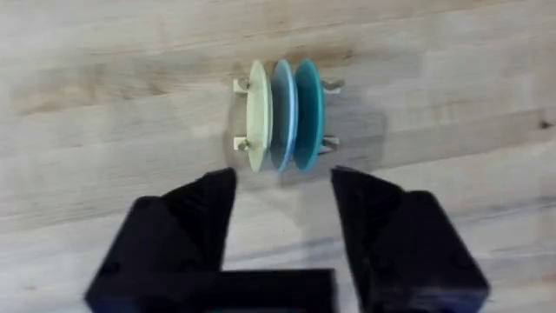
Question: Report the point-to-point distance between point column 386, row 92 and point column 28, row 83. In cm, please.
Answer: 42.5cm

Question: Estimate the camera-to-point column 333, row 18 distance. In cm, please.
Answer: 38.0cm

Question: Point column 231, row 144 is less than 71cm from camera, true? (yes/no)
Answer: yes

